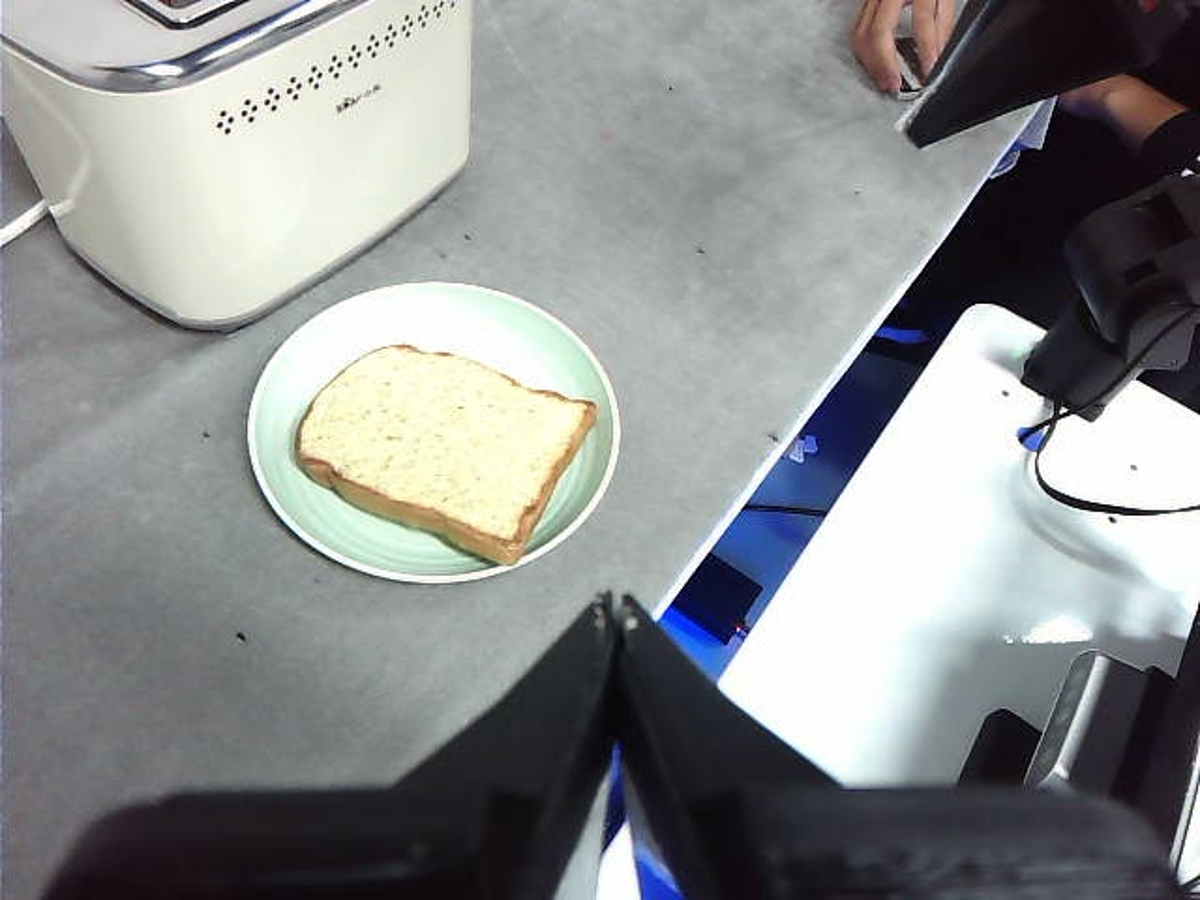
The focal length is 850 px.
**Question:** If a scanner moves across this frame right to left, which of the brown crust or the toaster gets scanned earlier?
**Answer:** The brown crust.

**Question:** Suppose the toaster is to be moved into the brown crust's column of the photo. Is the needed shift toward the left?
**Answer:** No.

